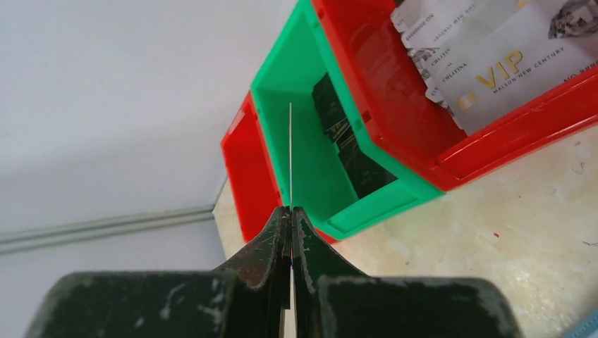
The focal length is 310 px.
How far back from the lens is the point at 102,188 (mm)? Approximately 540 mm.
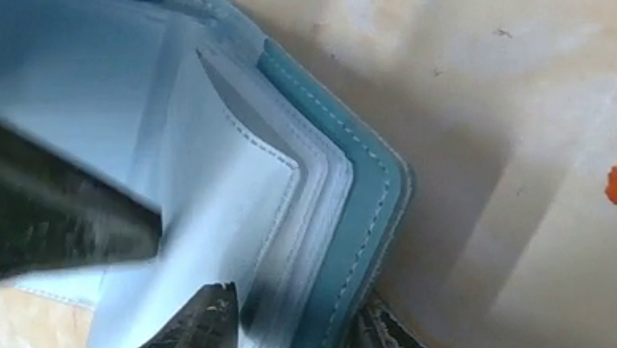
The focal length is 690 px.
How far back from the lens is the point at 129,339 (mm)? Approximately 176 mm.
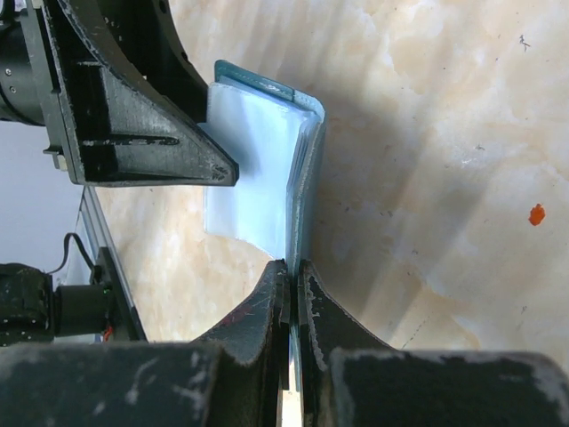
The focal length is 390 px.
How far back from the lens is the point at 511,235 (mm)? Approximately 136 mm.
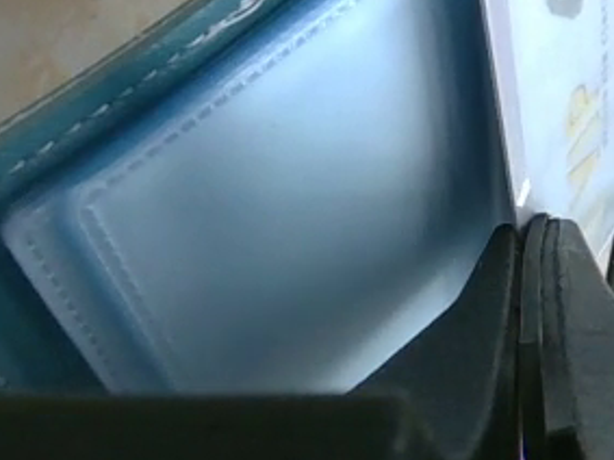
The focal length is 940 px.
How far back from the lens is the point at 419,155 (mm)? Approximately 130 mm.
